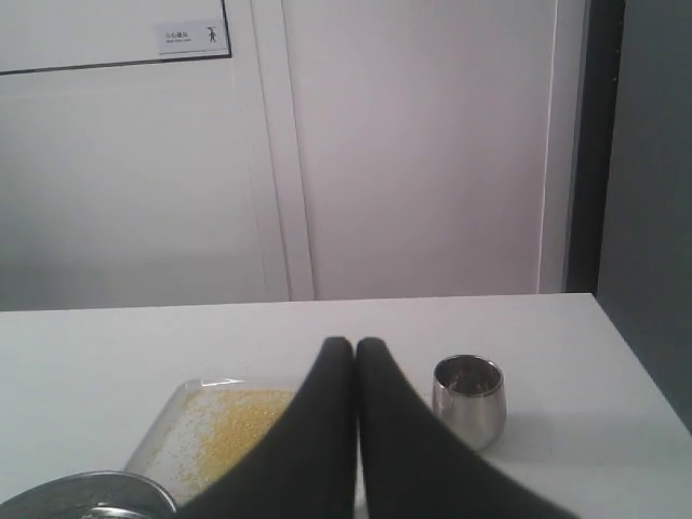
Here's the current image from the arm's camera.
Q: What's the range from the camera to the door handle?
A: I can't find the door handle in this picture.
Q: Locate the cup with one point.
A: (470,402)
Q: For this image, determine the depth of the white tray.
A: 24.5 inches from the camera.
